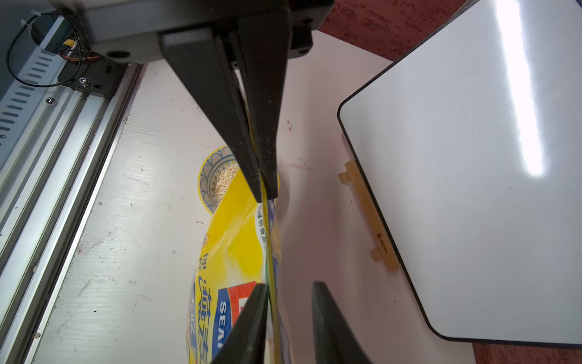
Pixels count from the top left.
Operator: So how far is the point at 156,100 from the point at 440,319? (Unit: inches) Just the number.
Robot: 23.3
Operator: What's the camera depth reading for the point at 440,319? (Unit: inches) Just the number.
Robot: 13.0
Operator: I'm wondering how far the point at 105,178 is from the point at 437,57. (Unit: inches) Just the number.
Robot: 20.6
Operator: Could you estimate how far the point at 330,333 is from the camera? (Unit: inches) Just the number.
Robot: 2.6
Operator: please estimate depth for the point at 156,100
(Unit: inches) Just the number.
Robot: 14.3
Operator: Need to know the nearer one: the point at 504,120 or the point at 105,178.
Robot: point at 504,120
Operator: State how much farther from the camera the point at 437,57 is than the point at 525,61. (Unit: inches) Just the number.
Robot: 2.1
